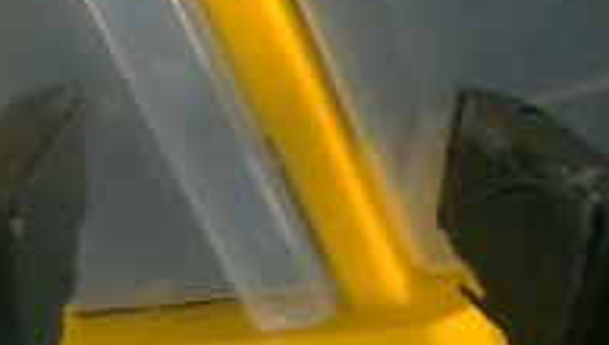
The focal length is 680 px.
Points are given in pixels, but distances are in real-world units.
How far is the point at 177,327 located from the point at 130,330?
1.4 cm

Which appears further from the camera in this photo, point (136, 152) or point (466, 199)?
point (136, 152)

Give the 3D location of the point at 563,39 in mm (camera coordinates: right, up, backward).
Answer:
(44, 23, -123)

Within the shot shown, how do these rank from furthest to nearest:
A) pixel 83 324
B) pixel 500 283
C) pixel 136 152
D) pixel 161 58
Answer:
pixel 83 324
pixel 136 152
pixel 161 58
pixel 500 283

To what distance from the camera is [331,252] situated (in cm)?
14.0

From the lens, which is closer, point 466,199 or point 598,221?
point 598,221

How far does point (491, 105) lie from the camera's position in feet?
0.31

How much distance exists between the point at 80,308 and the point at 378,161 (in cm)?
9.2

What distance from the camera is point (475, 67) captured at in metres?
0.12

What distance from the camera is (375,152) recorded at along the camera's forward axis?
13.3 centimetres

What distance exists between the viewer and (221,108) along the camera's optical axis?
125mm

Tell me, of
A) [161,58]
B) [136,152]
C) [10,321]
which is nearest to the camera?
[10,321]

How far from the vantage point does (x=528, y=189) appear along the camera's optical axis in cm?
8.5

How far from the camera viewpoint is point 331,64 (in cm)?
12.5

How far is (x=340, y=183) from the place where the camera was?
13.1cm

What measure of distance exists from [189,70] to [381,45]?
0.114 feet

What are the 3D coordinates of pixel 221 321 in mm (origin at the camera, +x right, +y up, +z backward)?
(-19, -33, -157)

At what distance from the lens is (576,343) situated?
7.9 centimetres

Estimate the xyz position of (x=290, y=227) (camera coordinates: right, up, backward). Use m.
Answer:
(-0.003, -0.011, -0.136)

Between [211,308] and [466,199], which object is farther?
[211,308]

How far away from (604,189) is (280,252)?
7.2 cm

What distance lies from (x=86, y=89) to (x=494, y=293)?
0.292 feet
